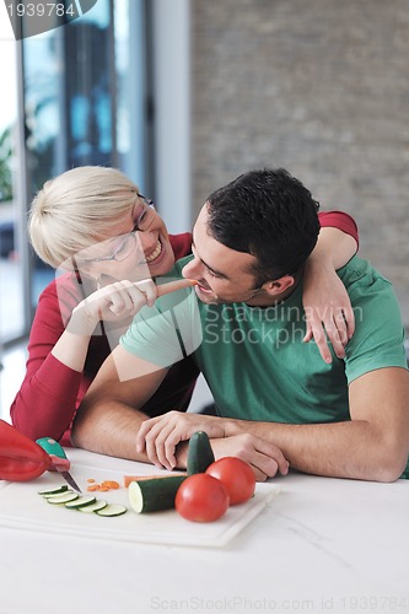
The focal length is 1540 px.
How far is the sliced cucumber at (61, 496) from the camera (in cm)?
234.3
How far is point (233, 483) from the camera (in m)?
2.314
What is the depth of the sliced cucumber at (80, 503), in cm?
231.8
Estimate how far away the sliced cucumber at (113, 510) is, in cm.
229.4
